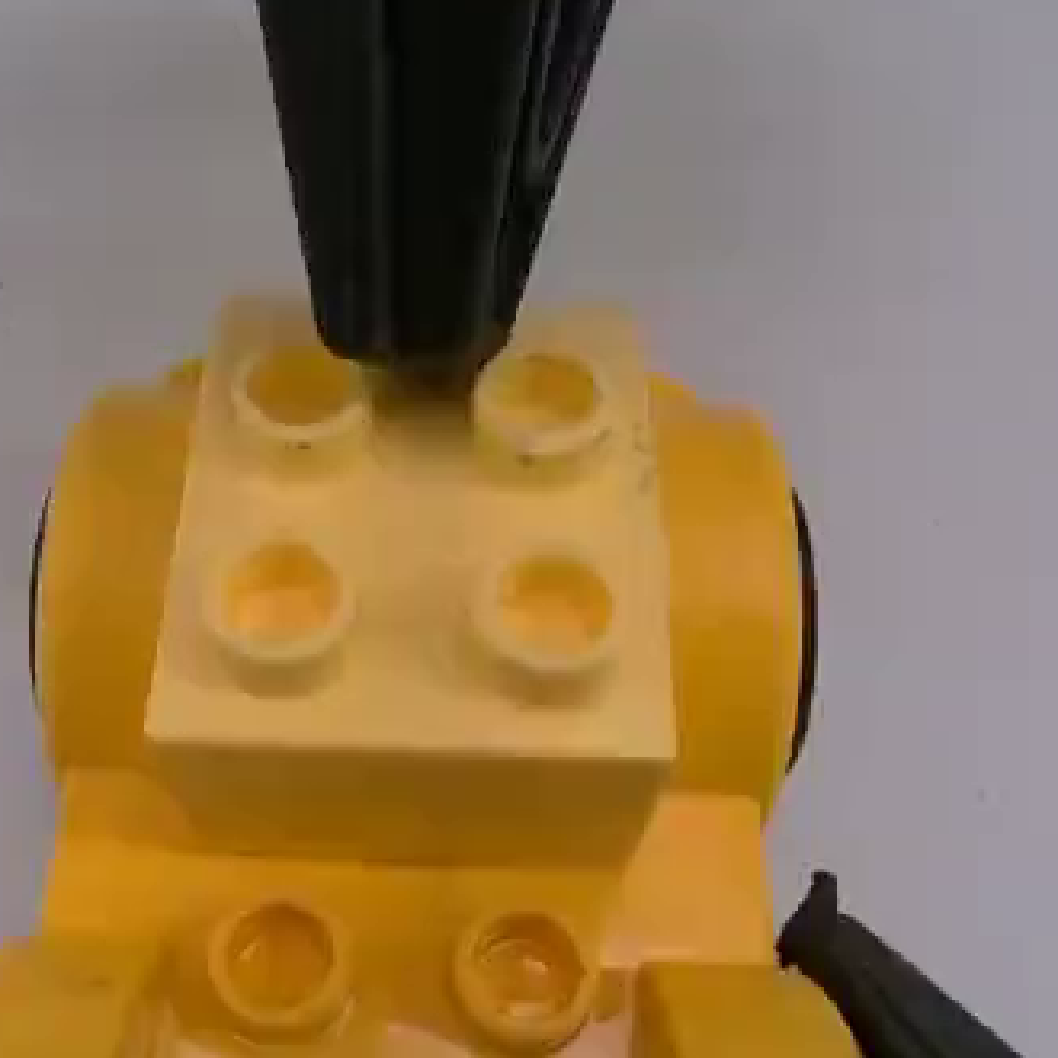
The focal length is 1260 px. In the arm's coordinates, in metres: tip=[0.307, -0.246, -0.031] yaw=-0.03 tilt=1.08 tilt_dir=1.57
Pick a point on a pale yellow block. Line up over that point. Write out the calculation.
Pale yellow block: at (415, 687)
Spot straight below the gripper: (396, 992)
Gap right in the picture ≈ 0.003 m
Gap up in the picture ≈ 0.009 m
Picture right, in the arm's axes = (cos(yaw), sin(yaw)) = (cos(-0.03), sin(-0.03)) = (1.000, -0.030)
Picture up, in the arm's axes = (-sin(yaw), cos(yaw)) = (0.030, 1.000)
Move = gap right × picture right + gap up × picture up = 0.003 × (1.000, -0.030) + 0.009 × (0.030, 1.000) = (0.003, 0.009) m
Target = tip + move = (0.307, -0.246) + (0.003, 0.009) = (0.310, -0.237) m
Distance to move = √(0.003² + 0.009²) = 0.009 m
Lined up before the move (within 0.02 m)? 0.009 < 0.02, so yes
